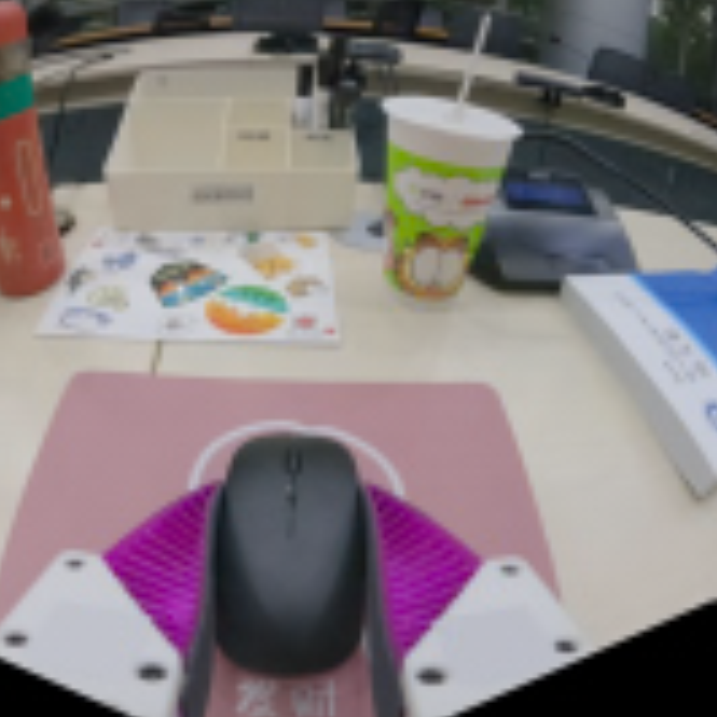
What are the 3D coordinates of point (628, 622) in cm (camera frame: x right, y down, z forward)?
(14.3, 13.7, 17.7)

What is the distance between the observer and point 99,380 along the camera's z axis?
0.820 feet

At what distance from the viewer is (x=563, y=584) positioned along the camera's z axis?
196 mm

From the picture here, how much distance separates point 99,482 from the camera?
0.666ft

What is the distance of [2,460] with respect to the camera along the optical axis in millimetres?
198

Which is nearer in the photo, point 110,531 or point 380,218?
point 110,531

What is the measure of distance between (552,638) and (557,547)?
15.5 cm

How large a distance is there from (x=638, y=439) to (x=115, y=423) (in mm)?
320

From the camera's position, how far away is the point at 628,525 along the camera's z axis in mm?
221

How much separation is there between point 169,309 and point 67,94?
4.416ft

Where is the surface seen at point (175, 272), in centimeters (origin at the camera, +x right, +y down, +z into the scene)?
(-13.9, -6.5, 33.7)

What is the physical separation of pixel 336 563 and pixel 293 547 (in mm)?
14

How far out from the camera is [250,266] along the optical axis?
0.353 meters

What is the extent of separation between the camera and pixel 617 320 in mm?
322

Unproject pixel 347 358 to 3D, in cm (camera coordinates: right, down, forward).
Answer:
(-0.6, 0.0, 29.4)

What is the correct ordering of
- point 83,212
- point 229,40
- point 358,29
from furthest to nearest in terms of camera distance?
point 358,29 > point 229,40 > point 83,212

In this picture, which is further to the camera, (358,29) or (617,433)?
(358,29)

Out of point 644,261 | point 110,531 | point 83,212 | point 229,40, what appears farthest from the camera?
point 229,40

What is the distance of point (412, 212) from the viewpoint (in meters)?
0.287

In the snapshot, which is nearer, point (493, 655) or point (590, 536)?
point (493, 655)

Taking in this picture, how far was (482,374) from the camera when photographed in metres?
0.298

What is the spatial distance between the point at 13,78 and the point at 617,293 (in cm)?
48.0

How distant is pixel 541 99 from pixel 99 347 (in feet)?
5.214
